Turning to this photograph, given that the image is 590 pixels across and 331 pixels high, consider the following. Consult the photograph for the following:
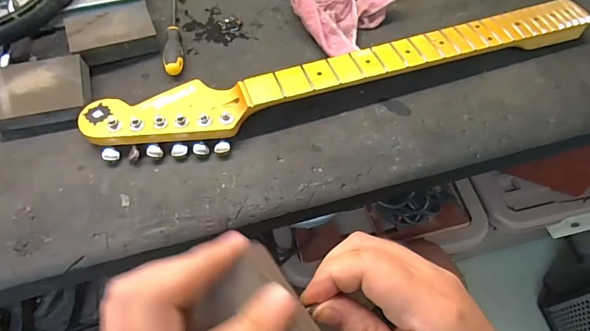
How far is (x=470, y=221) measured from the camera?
0.765m

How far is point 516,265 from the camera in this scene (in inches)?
42.09

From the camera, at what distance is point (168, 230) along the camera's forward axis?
390 mm

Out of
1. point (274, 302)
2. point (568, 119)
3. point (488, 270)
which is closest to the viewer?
point (274, 302)

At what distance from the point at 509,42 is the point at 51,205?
0.558 metres

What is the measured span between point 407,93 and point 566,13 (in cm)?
24.9

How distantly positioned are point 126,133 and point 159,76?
106mm

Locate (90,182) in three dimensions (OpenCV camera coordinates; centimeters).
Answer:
(-21.7, 1.9, 41.6)

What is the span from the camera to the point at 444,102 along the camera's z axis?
0.468m

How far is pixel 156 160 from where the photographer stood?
1.401 feet

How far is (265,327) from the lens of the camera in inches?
7.35

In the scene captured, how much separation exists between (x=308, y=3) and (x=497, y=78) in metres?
0.261

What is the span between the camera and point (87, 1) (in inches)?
21.02

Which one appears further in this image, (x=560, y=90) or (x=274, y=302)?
(x=560, y=90)

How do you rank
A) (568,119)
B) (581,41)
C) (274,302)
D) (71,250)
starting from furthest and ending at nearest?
(581,41) → (568,119) → (71,250) → (274,302)

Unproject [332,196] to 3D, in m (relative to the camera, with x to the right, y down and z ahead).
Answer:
(0.040, 0.033, 0.410)

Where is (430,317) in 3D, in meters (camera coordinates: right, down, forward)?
(0.072, 0.080, 0.200)

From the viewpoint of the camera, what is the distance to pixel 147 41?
499 millimetres

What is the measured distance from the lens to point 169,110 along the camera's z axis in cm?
42.7

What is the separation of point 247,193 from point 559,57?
0.444 meters

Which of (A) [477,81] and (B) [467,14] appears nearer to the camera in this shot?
(A) [477,81]

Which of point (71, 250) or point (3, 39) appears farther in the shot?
point (3, 39)

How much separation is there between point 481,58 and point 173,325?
1.531ft
